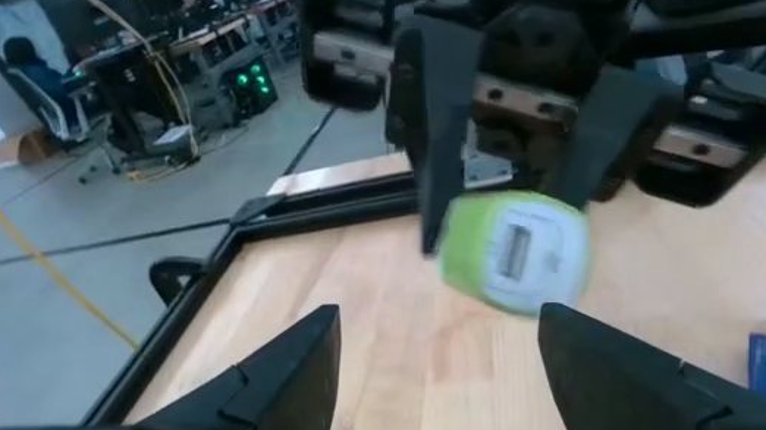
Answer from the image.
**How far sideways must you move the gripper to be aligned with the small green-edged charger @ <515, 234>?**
1.9 cm to the right

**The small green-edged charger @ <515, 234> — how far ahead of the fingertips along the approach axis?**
approximately 1.0 cm

